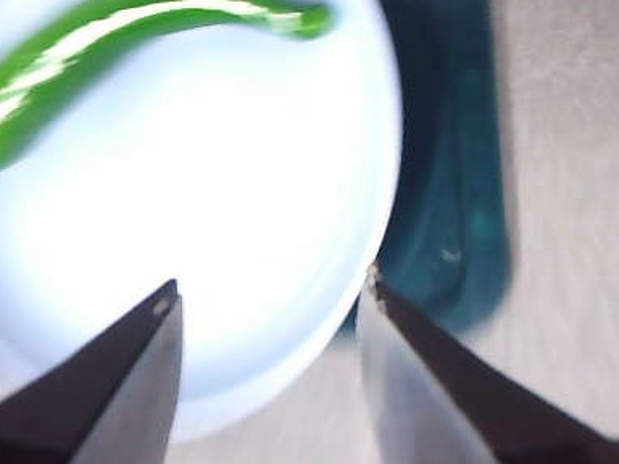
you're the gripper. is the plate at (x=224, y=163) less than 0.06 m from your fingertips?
no
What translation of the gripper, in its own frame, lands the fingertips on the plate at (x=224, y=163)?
0.017 m to the left, 0.021 m down and 0.130 m forward
